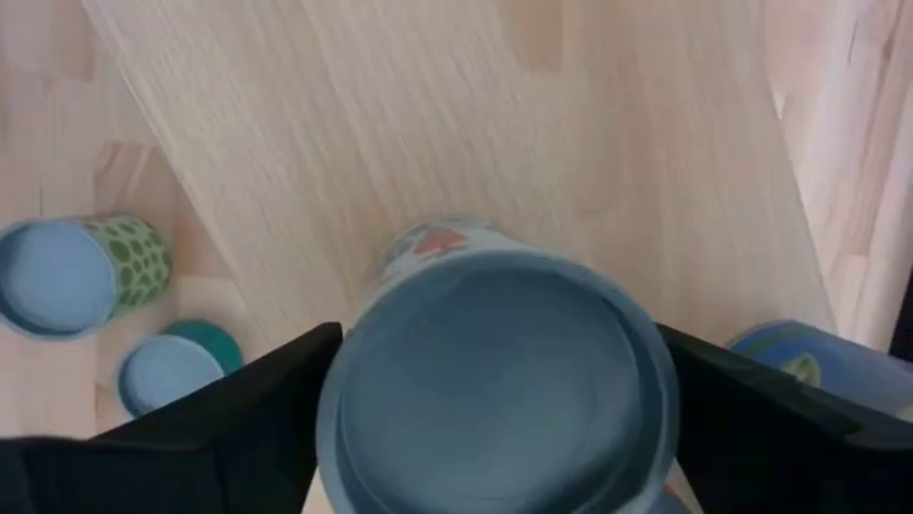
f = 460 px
If the gripper pulled the grey lid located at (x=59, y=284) sideways toward itself, which way would the grey lid slide, left or right, from the camera's view?
Right.
Which direction in the picture, left or right, would the grey lid travel if it were pushed directly away from the gripper?
Left.
